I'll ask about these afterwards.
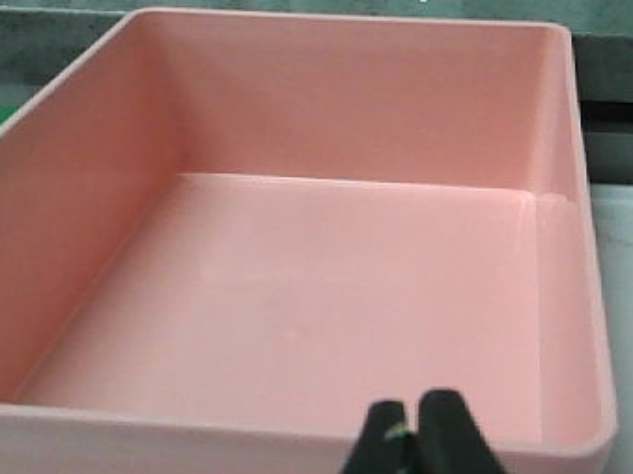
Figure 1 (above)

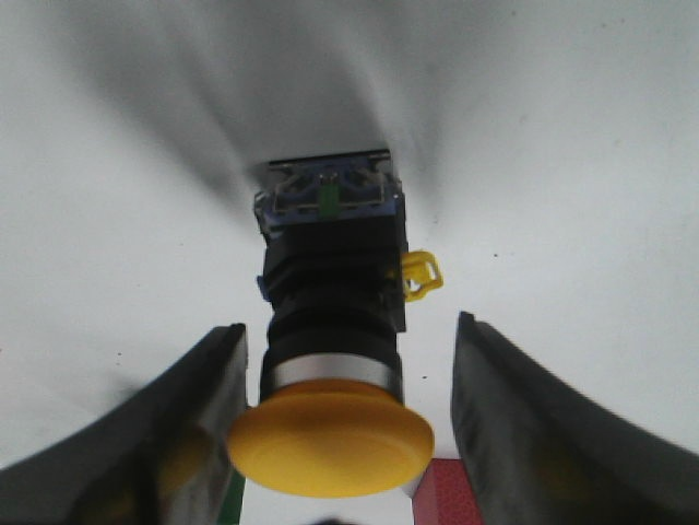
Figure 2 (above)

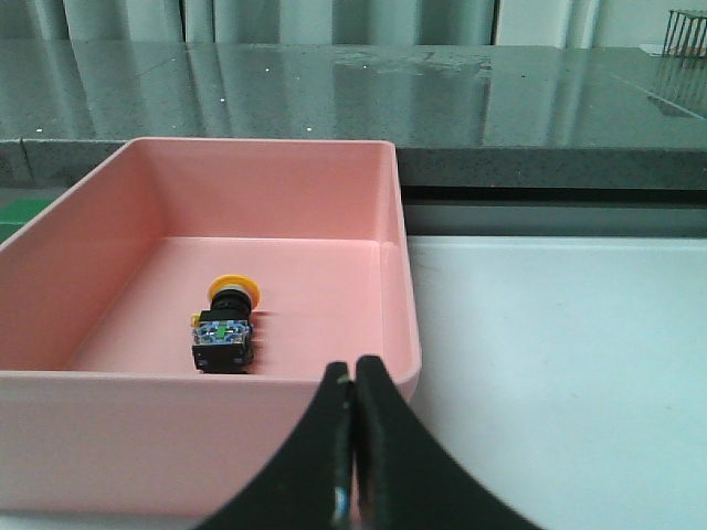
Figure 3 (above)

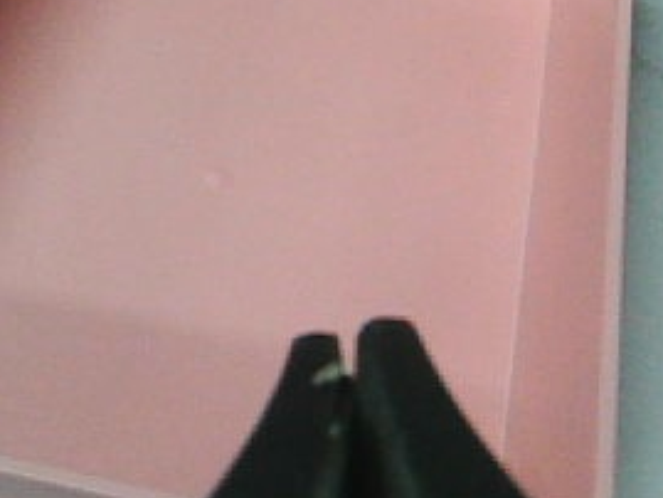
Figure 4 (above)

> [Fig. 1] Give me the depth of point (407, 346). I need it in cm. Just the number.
41.6
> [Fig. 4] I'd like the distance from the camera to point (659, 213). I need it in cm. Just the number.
44.3
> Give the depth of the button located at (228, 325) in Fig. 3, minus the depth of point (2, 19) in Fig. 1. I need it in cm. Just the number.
-18.0
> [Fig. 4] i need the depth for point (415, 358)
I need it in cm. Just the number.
10.7
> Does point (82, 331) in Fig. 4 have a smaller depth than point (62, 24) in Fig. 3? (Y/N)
Y.
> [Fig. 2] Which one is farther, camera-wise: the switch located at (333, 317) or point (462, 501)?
point (462, 501)
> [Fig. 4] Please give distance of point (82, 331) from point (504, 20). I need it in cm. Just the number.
21.8
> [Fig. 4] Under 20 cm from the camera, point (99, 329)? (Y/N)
N.
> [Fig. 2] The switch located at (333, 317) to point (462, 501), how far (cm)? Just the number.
20.4
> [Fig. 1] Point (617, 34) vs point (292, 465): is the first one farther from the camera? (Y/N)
Y.
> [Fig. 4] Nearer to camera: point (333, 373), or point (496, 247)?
point (333, 373)
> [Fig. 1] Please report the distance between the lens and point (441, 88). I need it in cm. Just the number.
51.0
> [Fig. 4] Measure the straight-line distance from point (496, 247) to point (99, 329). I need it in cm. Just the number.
13.7
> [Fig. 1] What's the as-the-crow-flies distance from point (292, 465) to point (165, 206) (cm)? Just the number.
30.9
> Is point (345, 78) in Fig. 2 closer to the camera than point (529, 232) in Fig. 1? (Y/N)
Y.
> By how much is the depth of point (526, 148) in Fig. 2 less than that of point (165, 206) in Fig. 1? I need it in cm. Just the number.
40.1
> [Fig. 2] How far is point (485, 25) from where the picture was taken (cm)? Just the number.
11.0
